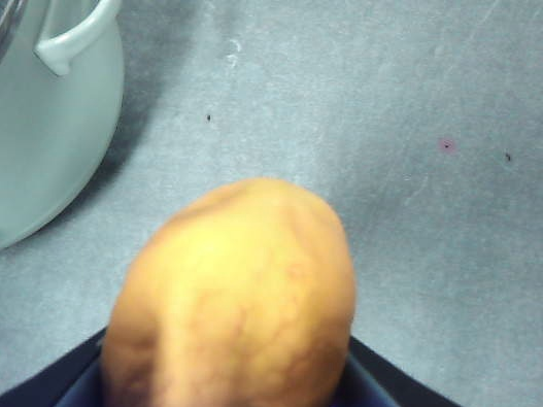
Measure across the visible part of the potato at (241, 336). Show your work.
Physical span ≈ 5.2 cm
Opposite edges: (105, 336), (349, 336)
Apparent span = 349 − 105 = 244 px
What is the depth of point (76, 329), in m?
0.317
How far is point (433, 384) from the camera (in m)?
0.277
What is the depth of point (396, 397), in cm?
8.3
